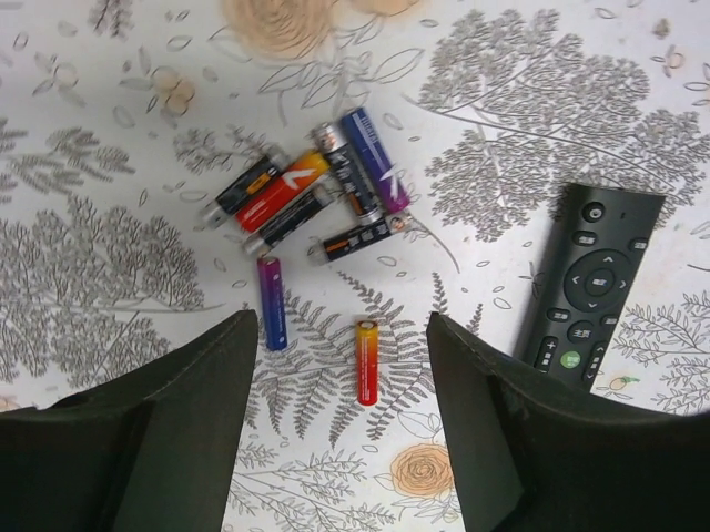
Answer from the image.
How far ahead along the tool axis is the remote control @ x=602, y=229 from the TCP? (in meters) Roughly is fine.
Roughly 0.05 meters
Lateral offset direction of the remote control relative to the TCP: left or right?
Right
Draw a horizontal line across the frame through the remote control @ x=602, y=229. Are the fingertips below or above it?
Below
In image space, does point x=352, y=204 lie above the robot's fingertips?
Yes
